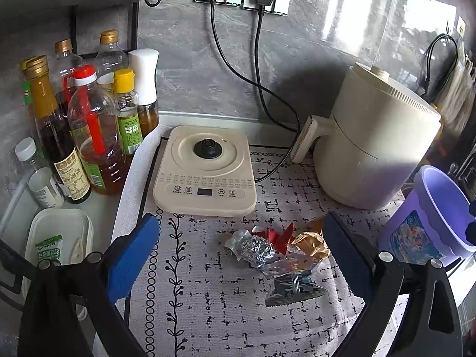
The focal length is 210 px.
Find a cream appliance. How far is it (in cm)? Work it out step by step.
Location: (205, 176)
Opposite edges: (159, 167), (253, 175)
Size in the image = √((253 − 159)² + (175 − 167)²) = 94 px
True size ≈ 16.9 cm
Distance from the camera = focal length × true size / size in the image = 210 × 16.9 / 94 = 37.8 cm
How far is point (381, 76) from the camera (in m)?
0.277
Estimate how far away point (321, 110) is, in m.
0.479
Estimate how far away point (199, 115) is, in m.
0.460
